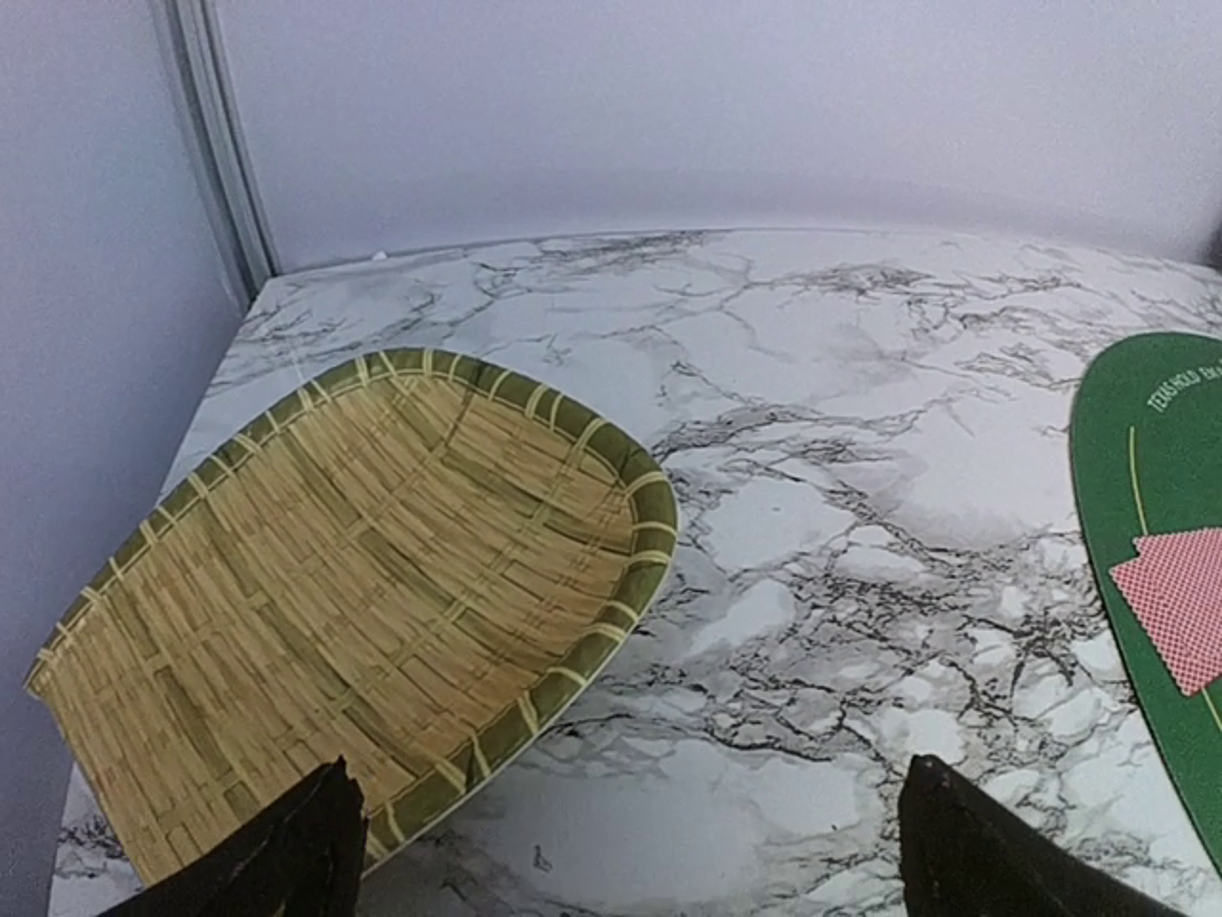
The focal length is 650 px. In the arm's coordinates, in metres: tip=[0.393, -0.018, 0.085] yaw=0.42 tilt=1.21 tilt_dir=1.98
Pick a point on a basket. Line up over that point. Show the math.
Basket: pixel (365, 575)
Spot straight below the gripper: (626, 879)
Gap right in the image ≈ -0.090 m
Gap up in the image ≈ 0.095 m
Image right, in the arm's axes = (cos(yaw), sin(yaw)) = (cos(0.42), sin(0.42)) = (0.913, 0.408)
Image up, in the arm's axes = (-sin(yaw), cos(yaw)) = (-0.408, 0.913)
Move = gap right · image right + gap up · image up = -0.090 · (0.913, 0.408) + 0.095 · (-0.408, 0.913) = (-0.121, 0.050) m
Target = tip + move = (0.393, -0.018) + (-0.121, 0.050) = (0.272, 0.032) m
Distance to move = √((-0.121)² + 0.050²) = 0.131 m
Lined up already (within 0.02 m)? 0.131 ≥ 0.02, so no
